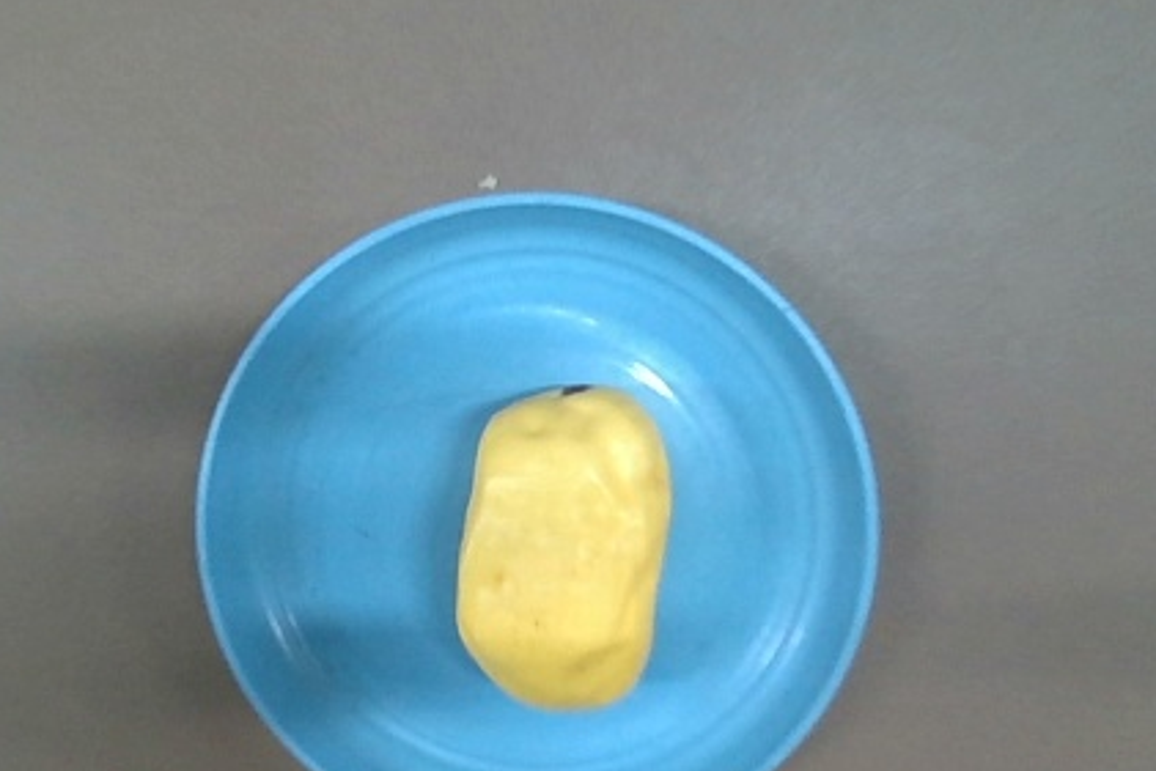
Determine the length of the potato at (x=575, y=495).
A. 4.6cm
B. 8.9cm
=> B.
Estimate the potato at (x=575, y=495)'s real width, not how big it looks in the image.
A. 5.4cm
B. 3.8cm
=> A.
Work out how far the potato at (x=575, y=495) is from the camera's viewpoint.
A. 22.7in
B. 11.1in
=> B.
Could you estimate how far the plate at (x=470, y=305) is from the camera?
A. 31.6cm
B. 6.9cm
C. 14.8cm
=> A.
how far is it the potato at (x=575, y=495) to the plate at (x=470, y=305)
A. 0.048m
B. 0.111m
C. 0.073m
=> C.
